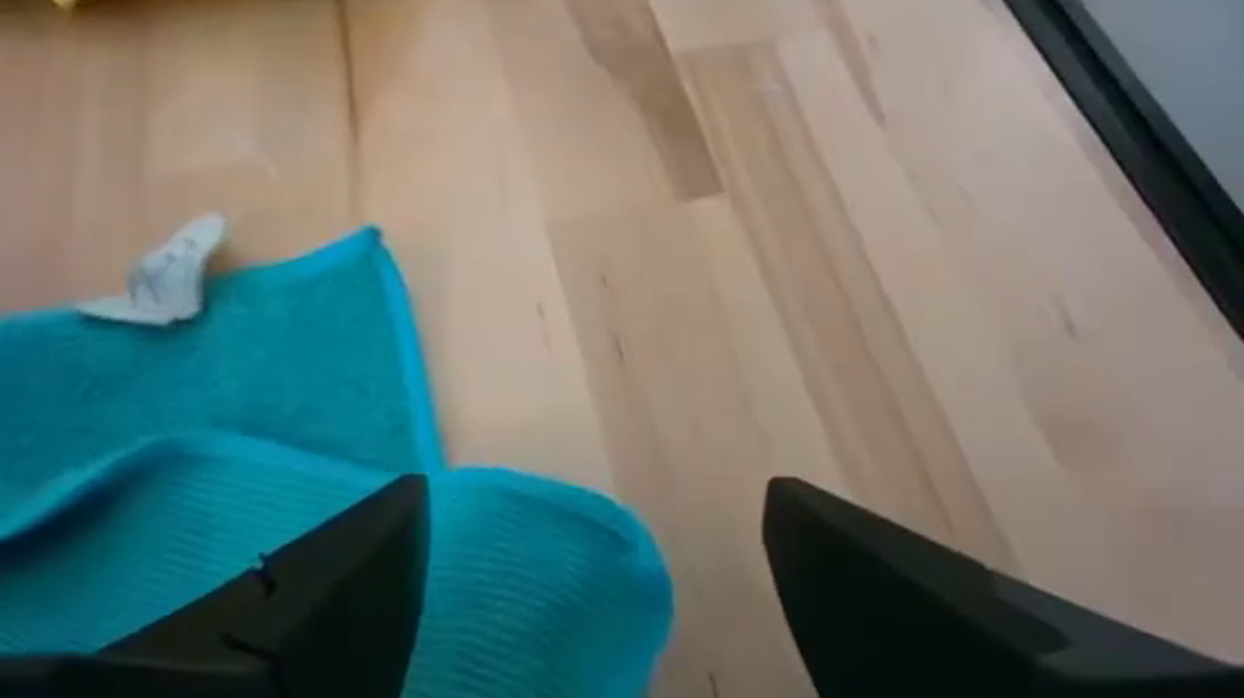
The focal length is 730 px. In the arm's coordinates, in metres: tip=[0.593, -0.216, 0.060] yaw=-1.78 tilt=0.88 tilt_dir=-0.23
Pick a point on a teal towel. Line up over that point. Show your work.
Teal towel: pixel (529, 562)
Spot straight below the gripper: (586, 557)
Offset right in the picture ≈ -0.011 m
Offset up in the picture ≈ -0.001 m
Picture right, in the arm's axes = (cos(yaw), sin(yaw)) = (cos(-1.78), sin(-1.78)) = (-0.208, -0.978)
Picture up, in the arm's axes = (-sin(yaw), cos(yaw)) = (0.978, -0.208)
Move = offset right * picture right + offset up * picture up = -0.011 * (-0.208, -0.978) + (-0.001) * (0.978, -0.208) = (0.001, 0.011) m
Goal = tip + move = (0.593, -0.216) + (0.001, 0.011) = (0.594, -0.205) m
Length of the move = sqrt(0.001^2 + 0.011^2) = 0.011 m
Lined up to begin with (within 0.02 m)? 0.011 < 0.02, so yes
